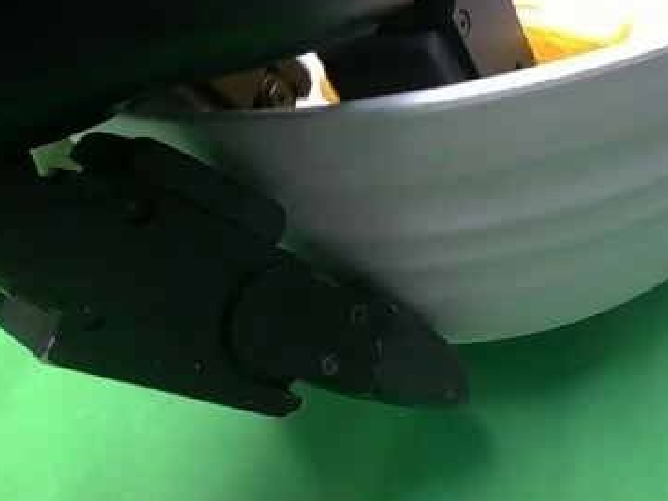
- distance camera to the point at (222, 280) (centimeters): 11.1
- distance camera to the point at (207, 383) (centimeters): 11.0
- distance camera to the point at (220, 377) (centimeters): 11.1
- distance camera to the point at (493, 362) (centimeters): 18.1
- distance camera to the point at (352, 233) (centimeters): 13.5
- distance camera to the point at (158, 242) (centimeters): 10.4
